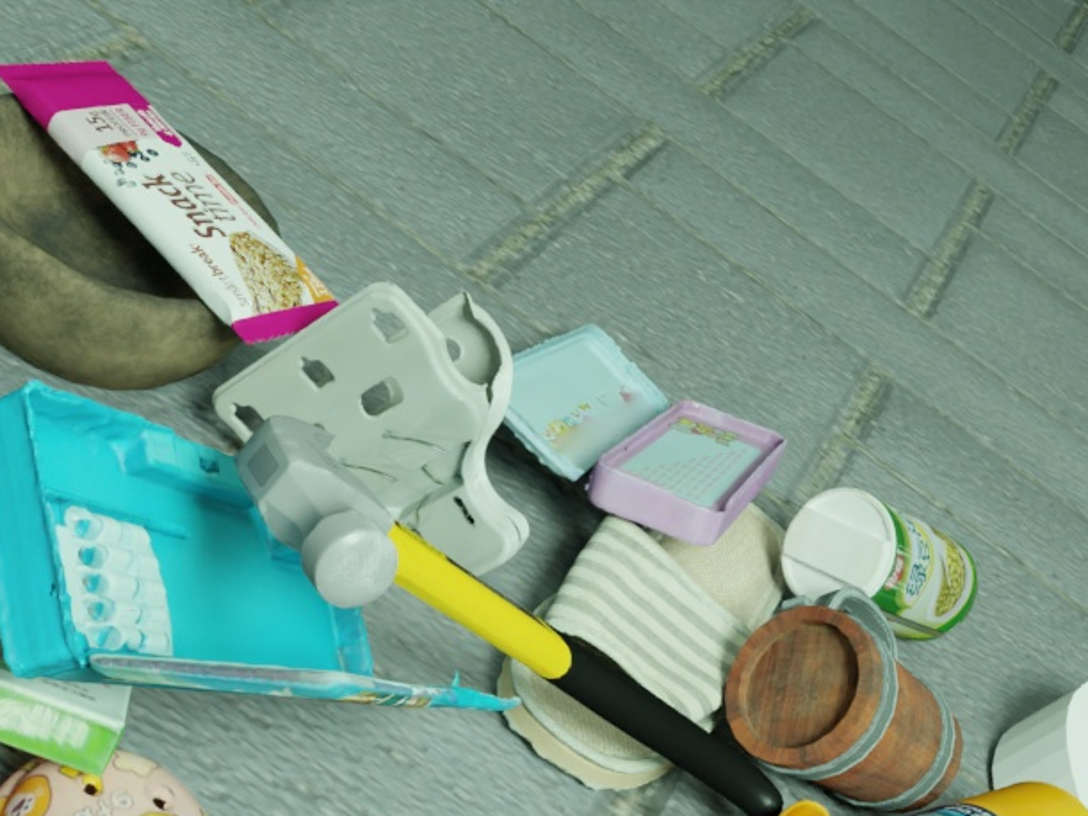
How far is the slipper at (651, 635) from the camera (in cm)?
84.2
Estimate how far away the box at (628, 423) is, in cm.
90.9
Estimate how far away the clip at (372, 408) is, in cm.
77.9
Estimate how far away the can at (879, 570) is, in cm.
91.6
